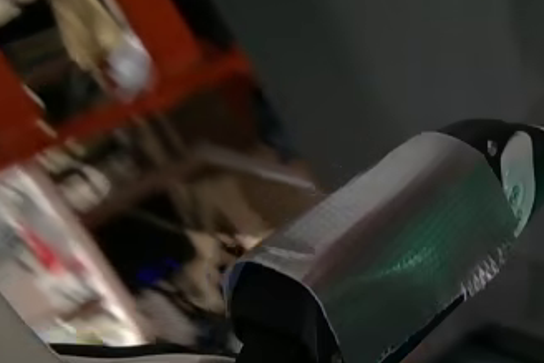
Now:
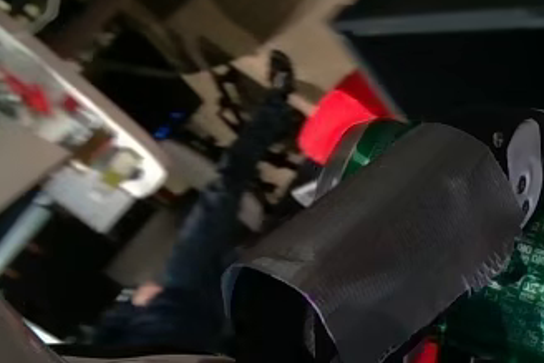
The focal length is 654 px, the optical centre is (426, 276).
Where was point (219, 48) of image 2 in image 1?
[229, 221]
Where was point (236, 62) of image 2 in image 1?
[240, 237]
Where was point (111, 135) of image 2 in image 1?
[99, 299]
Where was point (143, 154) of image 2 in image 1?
[128, 326]
